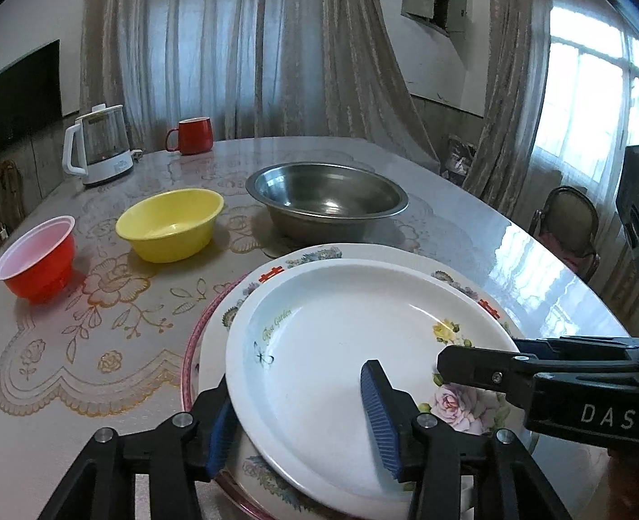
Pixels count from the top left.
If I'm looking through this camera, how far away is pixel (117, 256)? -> 24.7 cm
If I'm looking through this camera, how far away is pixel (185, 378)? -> 11.7 cm
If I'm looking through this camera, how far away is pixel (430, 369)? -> 13.6 cm
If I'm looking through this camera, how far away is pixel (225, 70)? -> 136.0 cm
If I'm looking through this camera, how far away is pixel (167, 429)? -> 6.2 cm
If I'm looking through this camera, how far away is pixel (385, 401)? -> 8.5 cm
